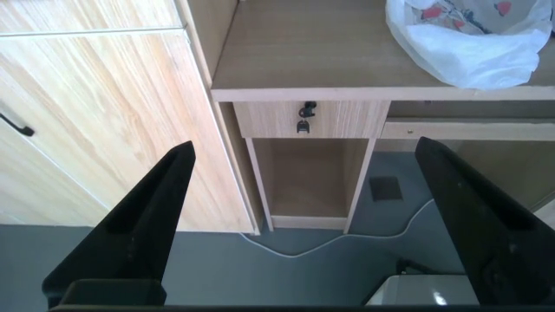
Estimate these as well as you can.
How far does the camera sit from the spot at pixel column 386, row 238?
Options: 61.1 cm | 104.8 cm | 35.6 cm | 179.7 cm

104.8 cm

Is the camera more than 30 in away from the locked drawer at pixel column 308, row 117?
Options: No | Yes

No

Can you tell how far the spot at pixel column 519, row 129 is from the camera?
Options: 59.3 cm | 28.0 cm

59.3 cm

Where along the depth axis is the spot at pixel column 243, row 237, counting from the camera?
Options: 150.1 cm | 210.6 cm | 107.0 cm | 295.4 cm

107.0 cm

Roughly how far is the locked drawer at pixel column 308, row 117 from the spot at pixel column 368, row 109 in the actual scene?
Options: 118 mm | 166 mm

118 mm

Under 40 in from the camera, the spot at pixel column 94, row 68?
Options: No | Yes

Yes

